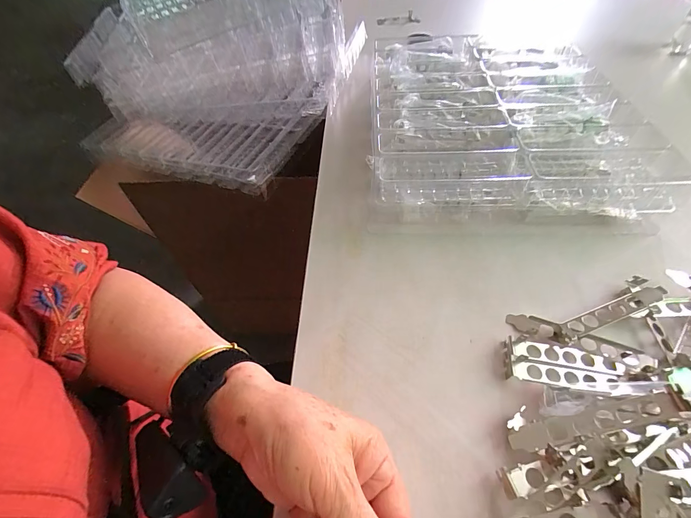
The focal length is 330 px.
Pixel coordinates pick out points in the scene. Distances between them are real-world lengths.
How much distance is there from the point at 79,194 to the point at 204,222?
0.779 feet

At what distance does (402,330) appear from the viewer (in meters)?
0.320

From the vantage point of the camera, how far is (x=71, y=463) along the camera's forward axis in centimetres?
18.1

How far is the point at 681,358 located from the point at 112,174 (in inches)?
33.19

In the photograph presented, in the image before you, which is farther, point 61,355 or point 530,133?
point 530,133

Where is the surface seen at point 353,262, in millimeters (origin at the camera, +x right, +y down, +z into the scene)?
(10, 5, 382)

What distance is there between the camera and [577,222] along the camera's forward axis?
385mm

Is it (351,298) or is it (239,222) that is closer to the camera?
(351,298)

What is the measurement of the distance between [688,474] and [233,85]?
75.0 centimetres

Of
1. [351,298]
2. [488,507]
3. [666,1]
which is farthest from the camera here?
[666,1]

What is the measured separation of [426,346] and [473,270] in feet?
0.364

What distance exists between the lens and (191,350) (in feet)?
0.828

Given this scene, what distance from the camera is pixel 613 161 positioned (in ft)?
1.269

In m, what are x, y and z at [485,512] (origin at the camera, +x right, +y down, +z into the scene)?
(0.100, 0.180, 0.229)

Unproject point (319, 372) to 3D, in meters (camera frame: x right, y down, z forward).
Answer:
(-0.023, 0.104, 0.301)

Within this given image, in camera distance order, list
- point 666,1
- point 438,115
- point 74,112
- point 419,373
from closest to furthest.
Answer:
point 419,373, point 438,115, point 74,112, point 666,1

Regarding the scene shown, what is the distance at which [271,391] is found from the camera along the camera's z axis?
216 millimetres

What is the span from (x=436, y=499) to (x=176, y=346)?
0.731ft

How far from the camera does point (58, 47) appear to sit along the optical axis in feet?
1.729

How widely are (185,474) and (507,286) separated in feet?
1.056

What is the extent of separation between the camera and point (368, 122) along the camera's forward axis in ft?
1.791

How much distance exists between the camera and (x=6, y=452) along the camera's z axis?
15.8 centimetres
